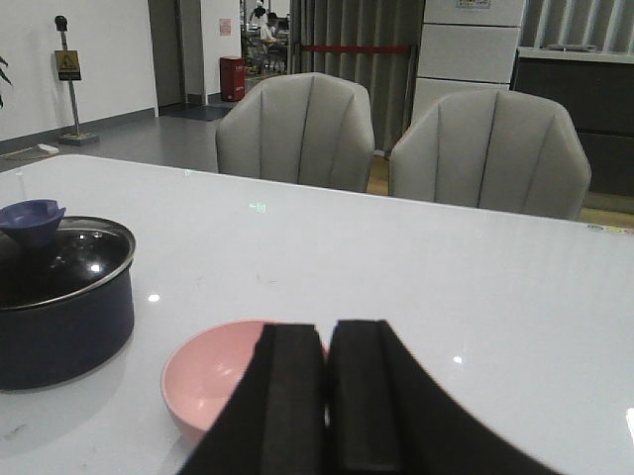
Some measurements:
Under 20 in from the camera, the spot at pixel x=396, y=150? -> no
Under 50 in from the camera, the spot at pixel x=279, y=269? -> yes
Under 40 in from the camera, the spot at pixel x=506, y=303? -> yes
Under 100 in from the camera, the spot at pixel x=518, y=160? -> yes
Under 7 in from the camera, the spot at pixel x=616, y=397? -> no
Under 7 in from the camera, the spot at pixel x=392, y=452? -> yes
